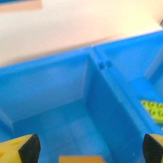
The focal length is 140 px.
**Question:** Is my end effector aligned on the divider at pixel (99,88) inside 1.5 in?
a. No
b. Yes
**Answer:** b. Yes

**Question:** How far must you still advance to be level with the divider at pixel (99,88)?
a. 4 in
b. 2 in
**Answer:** a. 4 in

